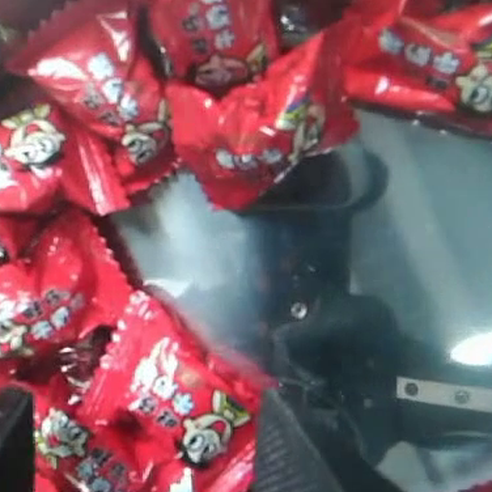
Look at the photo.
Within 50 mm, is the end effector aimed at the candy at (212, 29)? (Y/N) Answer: N
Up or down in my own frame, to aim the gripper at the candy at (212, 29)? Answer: up
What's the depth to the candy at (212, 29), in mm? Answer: 114 mm
